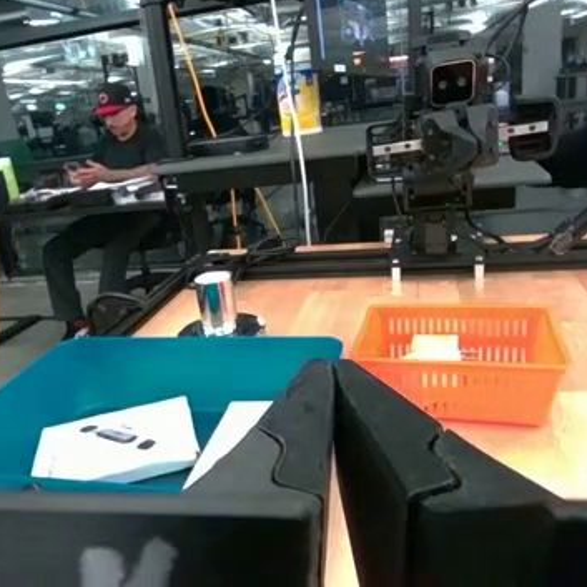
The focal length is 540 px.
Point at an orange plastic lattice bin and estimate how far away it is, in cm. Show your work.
Location: (494, 388)
Endpoints: (351, 352), (565, 368)
Span in pixels = sqrt((565 - 351)**2 + (368 - 352)**2) = 215 px
Physical span ~ 15.0 cm
Depth = focal length * physical span / span in pixels = 540 * 15.0 / 215 = 37.7 cm
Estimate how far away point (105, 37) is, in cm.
316.5
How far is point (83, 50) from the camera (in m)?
3.216
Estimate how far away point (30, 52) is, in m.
3.284
